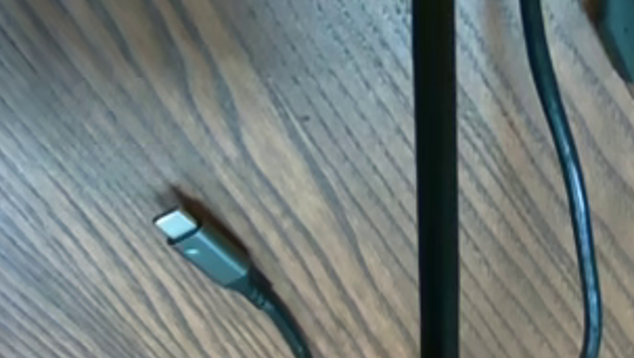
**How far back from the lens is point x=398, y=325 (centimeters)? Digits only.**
21.9

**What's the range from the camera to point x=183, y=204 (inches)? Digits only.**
7.4

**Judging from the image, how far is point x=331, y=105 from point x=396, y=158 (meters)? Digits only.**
0.024

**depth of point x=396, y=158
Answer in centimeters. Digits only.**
18.7

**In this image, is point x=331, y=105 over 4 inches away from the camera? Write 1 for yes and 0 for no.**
1

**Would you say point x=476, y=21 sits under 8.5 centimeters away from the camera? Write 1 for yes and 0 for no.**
0

